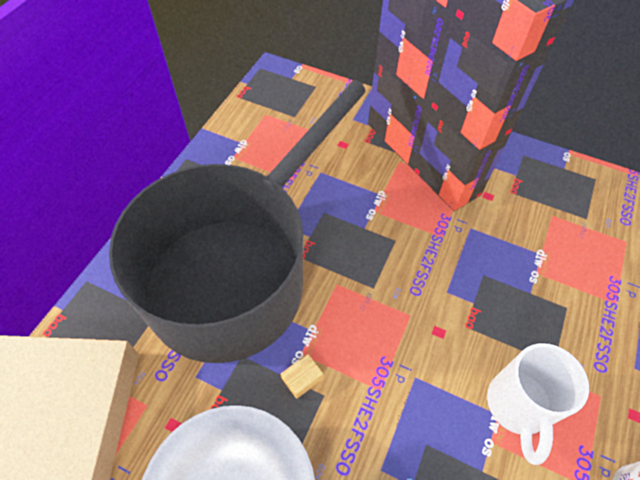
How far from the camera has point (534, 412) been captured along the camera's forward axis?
460 millimetres

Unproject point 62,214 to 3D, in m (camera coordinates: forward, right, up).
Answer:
(0.898, -0.469, 0.046)

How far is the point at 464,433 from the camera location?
20.55 inches

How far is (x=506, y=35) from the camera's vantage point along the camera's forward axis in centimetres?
46.1

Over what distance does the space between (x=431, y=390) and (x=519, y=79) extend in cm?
34.1

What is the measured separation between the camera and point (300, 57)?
1805 mm

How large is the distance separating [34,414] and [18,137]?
459 mm

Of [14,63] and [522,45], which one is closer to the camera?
[522,45]

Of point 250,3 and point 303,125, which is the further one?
point 250,3

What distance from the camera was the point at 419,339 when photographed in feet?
1.893

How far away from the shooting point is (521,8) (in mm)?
434

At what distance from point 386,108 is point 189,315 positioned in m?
0.386

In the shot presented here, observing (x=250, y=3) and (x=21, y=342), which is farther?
(x=250, y=3)

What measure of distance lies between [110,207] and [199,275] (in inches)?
19.80

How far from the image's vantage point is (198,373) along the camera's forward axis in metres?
0.553

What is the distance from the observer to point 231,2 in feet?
6.500

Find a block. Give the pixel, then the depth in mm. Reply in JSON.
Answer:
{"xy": [302, 376], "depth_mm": 534}

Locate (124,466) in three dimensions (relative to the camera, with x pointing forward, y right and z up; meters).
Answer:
(0.502, -0.199, -0.231)
